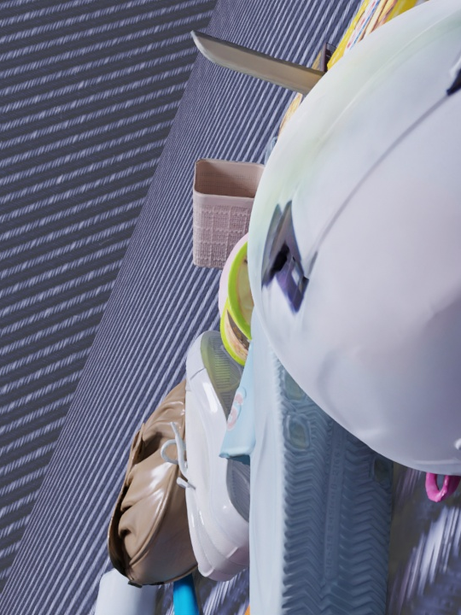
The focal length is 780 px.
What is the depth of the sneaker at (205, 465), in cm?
67.3
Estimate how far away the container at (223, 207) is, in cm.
96.3
